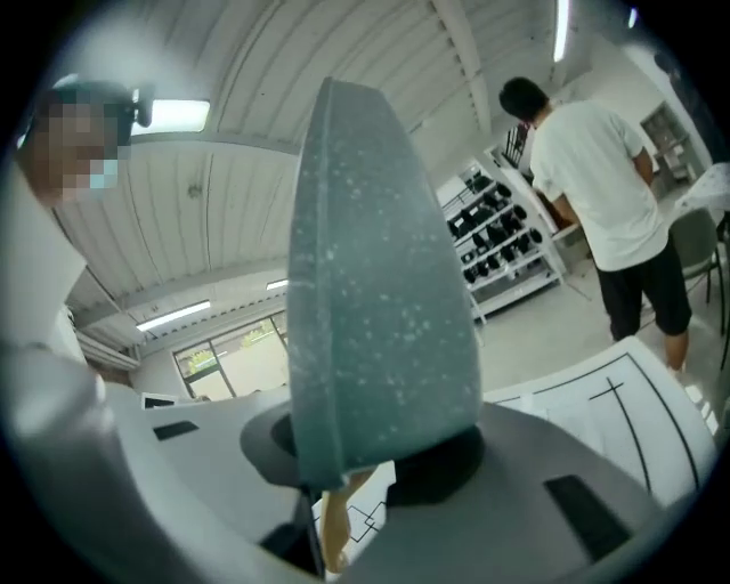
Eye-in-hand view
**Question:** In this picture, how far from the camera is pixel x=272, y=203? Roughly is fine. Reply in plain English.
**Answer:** I'd estimate 1.8 m.

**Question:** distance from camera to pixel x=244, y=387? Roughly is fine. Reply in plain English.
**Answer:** Looks like 3.1 m.

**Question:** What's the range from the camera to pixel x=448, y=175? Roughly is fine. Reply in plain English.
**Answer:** I'd say 2.8 m.

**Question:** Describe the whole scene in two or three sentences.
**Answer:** A speckled grey-green object stands upright in the middle of a fisheye view, between the grey parts of a gripper. Behind it is a bright room with a ribbed white ceiling, strip lights and a rack holding rows of dark items. One person is close by on the left, and another stands on the right with their back to the camera.

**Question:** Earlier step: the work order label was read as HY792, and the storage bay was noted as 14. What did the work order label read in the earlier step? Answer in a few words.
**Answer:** HY792

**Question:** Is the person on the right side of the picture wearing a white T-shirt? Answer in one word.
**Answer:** Yes

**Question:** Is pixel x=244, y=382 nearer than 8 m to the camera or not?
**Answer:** yes

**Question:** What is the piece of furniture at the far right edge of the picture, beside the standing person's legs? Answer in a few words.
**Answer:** A chair

